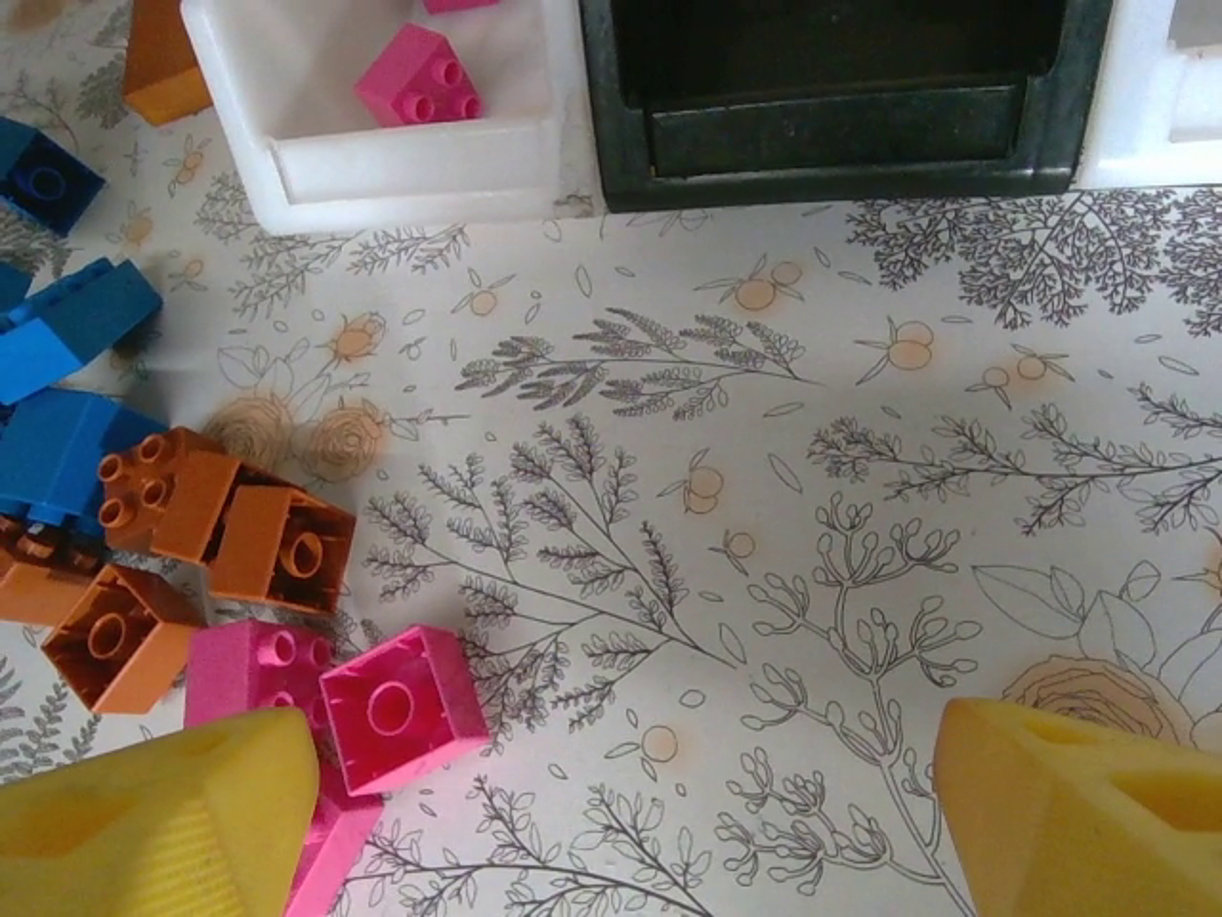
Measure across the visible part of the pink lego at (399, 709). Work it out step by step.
True size ≈ 3.6 cm
Opposite edges: (333, 733), (472, 683)
Size in pixels = √((472 - 333)² + (733 - 683)²) = 148 px
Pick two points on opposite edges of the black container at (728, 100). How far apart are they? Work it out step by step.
True size ≈ 11.9 cm
Opposite edges: (592, 105), (1089, 105)
Size in pixels = 1089 - 592 = 497 px
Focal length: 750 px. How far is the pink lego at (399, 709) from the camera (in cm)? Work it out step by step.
Depth = focal length × true size / size in pixels = 750 × 3.6 / 148 = 18.2 cm
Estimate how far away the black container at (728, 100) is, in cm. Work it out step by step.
Depth = focal length × true size / size in pixels = 750 × 11.9 / 497 = 18.0 cm
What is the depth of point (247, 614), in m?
0.232
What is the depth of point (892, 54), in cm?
23.4
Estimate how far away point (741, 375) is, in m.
0.216
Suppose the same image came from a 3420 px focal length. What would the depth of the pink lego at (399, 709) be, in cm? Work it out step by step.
Depth = focal length × true size / size in pixels = 3420 × 3.6 / 148 = 83.2 cm
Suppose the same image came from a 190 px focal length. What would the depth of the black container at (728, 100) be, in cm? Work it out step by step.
Depth = focal length × true size / size in pixels = 190 × 11.9 / 497 = 4.5 cm
